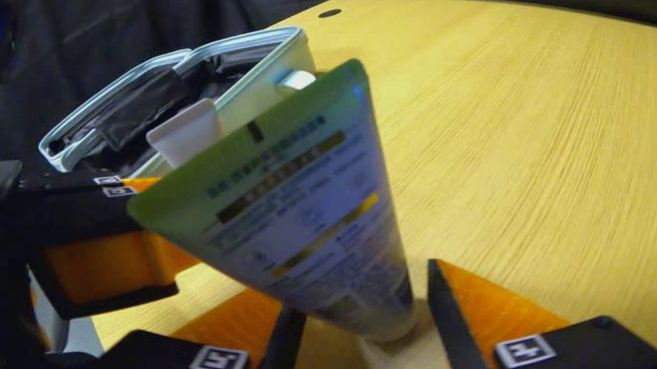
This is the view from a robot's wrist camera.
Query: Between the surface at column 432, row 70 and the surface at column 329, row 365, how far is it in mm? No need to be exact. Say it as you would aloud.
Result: three hundred forty-six millimetres
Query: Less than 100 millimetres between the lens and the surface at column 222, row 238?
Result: yes
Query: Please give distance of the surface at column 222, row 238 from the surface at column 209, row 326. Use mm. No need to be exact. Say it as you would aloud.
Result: sixty-three millimetres
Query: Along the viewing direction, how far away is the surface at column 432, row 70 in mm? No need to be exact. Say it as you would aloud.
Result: three hundred forty-one millimetres
